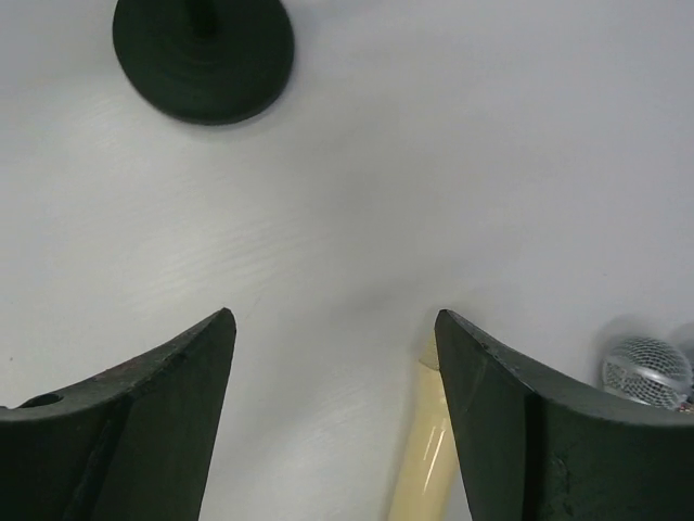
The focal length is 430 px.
- If this photo were printed on thin paper and viewed from the front, which side would the black round-based stand at <210, 62> be on, right or left?
- Left.
- If the image centre were the origin and the x-axis pointed left, would the black round-based stand at <210, 62>'s x value be negative or positive?
- Positive.
- Which direction, right or left, do you sweep the cream microphone at <429, 461> to get it farther from the gripper, as the camera sees it?
- Right.
